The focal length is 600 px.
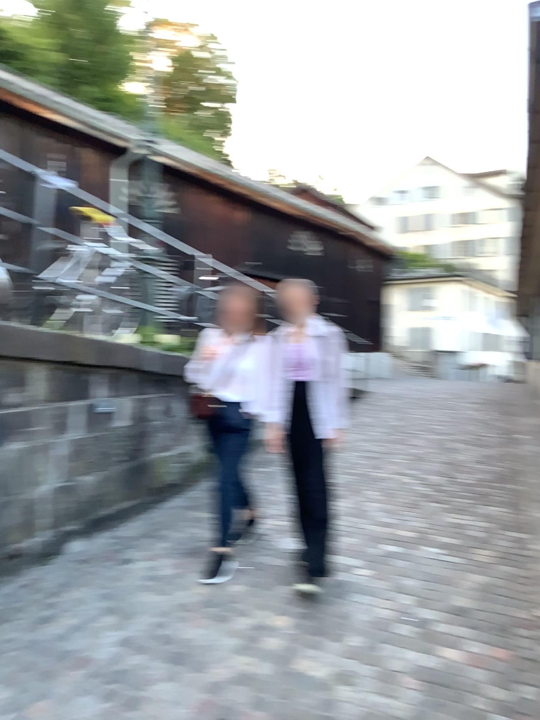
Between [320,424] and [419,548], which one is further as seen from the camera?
[419,548]

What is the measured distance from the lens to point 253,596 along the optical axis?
3.15 metres

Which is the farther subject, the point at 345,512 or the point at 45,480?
the point at 345,512

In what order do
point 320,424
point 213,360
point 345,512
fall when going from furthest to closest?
point 345,512
point 213,360
point 320,424

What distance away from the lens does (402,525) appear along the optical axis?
4227 mm

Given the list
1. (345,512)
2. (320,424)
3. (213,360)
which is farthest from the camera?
(345,512)

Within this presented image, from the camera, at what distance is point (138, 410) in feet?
14.7

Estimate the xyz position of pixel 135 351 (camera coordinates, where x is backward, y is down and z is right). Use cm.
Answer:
(-428, 0, -96)

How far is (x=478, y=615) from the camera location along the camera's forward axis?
298cm

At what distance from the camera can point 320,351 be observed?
344 cm

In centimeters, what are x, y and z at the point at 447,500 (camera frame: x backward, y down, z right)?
(-475, 118, 142)

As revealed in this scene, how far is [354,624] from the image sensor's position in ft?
9.44

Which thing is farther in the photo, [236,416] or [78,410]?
[78,410]

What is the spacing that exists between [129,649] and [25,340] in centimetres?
171

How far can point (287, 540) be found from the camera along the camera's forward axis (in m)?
3.94

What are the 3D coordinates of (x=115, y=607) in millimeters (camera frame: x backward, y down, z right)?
(-3008, 1285, -773)

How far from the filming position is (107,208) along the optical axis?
4367mm

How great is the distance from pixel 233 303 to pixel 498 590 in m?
2.20

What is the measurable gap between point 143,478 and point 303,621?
2.05 meters

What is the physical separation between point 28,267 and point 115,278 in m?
1.13

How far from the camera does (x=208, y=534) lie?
4020mm

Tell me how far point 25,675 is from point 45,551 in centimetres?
116

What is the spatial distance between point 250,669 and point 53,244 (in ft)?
9.02
